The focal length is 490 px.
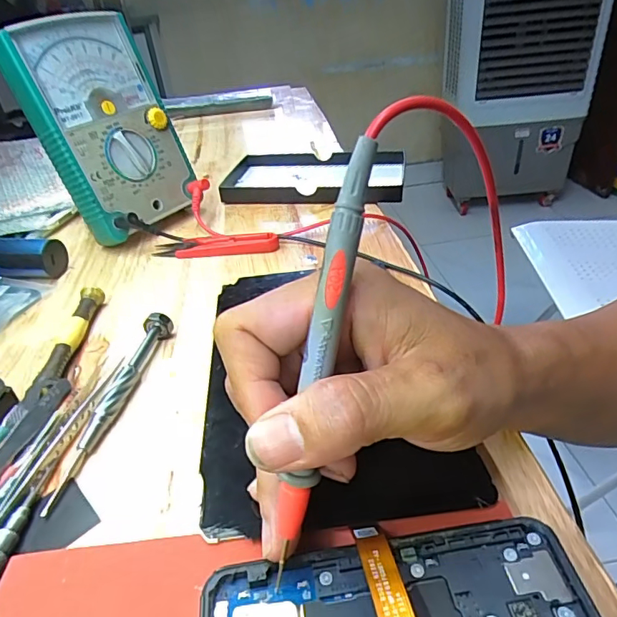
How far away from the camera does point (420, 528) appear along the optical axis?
0.18 m

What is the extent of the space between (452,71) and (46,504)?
208.0cm

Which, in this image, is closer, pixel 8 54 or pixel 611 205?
pixel 8 54

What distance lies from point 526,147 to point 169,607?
2112 mm

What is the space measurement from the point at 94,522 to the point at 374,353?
143 millimetres

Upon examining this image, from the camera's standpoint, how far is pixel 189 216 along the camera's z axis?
1.472 ft

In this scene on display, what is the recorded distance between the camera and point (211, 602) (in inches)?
6.41

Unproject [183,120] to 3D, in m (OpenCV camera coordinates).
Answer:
(-0.201, -0.303, 0.783)

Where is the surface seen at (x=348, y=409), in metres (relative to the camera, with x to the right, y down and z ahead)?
(0.011, 0.028, 0.134)

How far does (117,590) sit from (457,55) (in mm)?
2080

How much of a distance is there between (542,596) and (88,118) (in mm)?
415

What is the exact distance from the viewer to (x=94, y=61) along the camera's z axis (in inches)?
15.47

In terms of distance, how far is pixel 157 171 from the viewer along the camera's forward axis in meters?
0.43

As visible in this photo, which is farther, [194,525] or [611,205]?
[611,205]

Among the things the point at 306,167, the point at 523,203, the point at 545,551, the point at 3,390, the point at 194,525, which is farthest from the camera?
the point at 523,203

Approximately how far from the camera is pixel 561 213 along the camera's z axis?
2161mm

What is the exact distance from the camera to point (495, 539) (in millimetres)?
172

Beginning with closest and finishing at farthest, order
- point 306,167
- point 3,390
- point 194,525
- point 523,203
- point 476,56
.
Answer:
point 194,525 < point 3,390 < point 306,167 < point 476,56 < point 523,203

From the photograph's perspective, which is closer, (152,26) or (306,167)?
(306,167)

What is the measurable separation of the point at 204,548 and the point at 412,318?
0.386 ft

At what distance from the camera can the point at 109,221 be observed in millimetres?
394

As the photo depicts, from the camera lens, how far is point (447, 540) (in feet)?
0.56

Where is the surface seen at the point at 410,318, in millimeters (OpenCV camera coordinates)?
(33, 3, 159)
